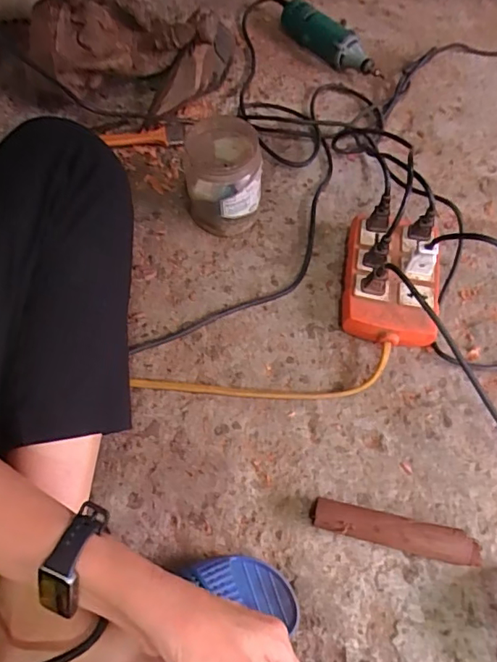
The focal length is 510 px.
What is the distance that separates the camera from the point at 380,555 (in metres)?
0.487

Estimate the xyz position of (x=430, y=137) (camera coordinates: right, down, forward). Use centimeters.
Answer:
(27.9, -29.6, 78.4)

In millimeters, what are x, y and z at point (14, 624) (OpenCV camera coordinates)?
(-167, 209, 364)

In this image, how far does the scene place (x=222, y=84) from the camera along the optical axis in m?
0.772

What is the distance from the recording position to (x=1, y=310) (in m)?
0.375

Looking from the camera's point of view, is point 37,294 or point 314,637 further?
point 314,637

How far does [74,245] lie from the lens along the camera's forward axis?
0.405 metres

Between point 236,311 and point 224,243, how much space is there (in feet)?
0.345

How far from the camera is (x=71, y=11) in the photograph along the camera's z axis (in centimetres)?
69.4

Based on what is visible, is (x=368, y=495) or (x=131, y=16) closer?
(x=368, y=495)

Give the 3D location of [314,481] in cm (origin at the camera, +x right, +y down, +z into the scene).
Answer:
(6.6, 15.2, 51.8)

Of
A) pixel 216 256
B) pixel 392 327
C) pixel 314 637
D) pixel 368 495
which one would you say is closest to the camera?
pixel 314 637

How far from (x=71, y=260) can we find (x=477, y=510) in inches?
17.69

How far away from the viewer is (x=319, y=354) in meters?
0.587

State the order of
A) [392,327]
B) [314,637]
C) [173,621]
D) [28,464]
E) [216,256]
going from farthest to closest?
[216,256]
[392,327]
[314,637]
[28,464]
[173,621]

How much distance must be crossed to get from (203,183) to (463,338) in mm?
358

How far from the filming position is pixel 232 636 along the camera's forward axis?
0.302 m

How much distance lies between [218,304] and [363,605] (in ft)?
1.146

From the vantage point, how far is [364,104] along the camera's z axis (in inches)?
31.02

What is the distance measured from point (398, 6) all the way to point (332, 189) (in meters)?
0.519

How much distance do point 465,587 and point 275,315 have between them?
33.6 centimetres

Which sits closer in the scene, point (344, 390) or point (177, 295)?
point (344, 390)

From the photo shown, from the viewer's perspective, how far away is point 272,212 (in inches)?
26.84
